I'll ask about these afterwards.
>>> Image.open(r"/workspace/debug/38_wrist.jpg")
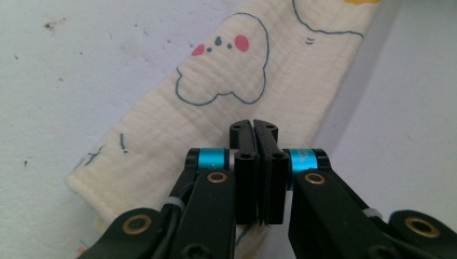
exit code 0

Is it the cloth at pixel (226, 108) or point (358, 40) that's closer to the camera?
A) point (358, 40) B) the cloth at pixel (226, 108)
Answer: B
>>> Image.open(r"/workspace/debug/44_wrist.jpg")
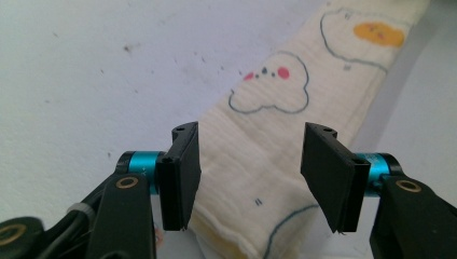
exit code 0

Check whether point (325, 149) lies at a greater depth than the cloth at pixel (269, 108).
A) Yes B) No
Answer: B
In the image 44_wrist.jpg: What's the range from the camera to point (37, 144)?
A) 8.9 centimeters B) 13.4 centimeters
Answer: B
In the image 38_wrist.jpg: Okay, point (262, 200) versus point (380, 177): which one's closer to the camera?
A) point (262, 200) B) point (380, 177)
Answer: A
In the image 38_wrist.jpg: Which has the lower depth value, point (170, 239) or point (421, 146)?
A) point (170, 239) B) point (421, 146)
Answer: A
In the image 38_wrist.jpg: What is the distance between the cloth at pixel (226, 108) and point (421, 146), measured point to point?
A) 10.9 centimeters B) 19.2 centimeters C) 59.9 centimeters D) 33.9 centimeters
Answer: A
